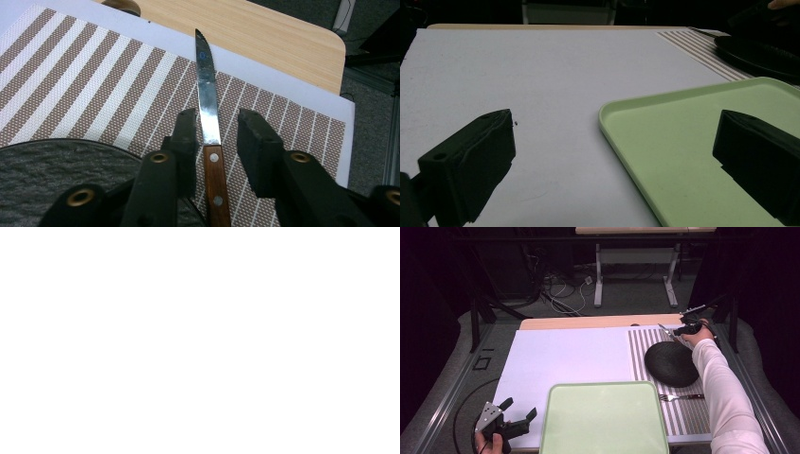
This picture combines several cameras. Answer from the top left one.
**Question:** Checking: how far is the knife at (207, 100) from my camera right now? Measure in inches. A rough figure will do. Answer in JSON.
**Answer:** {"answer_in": 7}

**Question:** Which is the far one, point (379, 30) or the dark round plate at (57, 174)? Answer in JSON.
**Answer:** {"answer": "point (379, 30)"}

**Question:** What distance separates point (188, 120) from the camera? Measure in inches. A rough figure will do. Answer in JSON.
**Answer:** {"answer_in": 4}

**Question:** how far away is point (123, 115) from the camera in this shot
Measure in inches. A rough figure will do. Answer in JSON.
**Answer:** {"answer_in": 6}

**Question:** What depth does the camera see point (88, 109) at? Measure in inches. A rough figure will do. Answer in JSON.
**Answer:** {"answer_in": 6}

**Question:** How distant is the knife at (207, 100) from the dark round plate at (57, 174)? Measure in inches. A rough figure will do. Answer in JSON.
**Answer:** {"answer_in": 4}

